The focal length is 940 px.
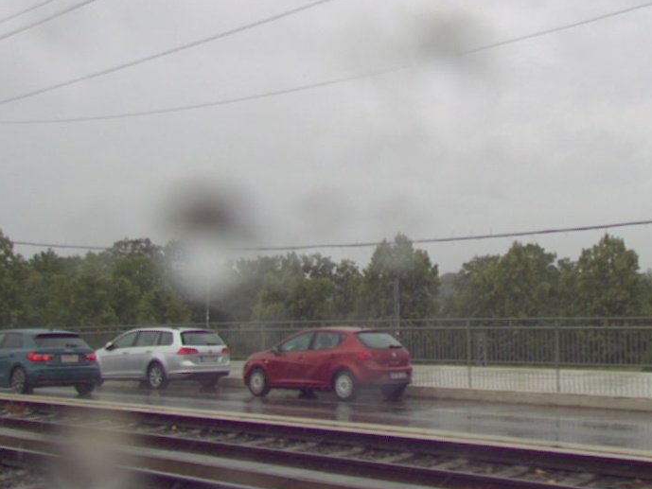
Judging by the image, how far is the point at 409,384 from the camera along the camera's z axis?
18.8 m

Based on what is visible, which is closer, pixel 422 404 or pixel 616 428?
pixel 616 428

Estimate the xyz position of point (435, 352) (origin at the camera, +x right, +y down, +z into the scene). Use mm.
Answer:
(2924, 2797, 24931)

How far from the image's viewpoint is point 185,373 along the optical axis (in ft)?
71.7

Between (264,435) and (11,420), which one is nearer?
(264,435)

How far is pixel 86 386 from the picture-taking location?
1897 cm

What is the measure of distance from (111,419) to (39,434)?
1.83 m

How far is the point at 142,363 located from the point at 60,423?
29.9 feet

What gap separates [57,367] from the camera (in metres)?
18.9

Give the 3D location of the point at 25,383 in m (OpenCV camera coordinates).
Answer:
(-6.18, 2.80, 19.56)

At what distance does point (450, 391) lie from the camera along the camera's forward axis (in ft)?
62.6

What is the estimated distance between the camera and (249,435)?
36.5ft

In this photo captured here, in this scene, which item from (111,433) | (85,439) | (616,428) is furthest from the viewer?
(616,428)

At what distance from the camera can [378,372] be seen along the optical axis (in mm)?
18218

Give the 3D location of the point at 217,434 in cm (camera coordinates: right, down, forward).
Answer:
(-134, 230, 1164)

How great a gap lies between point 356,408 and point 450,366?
6.74 meters

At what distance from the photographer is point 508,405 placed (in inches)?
705

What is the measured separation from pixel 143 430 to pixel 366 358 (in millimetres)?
6699

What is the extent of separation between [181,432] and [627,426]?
842cm

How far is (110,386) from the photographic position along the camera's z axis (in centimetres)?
1938

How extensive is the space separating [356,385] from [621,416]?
195 inches

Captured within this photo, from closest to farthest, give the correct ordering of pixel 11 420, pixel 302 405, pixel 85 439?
pixel 85 439 → pixel 11 420 → pixel 302 405

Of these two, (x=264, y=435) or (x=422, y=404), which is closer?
(x=264, y=435)
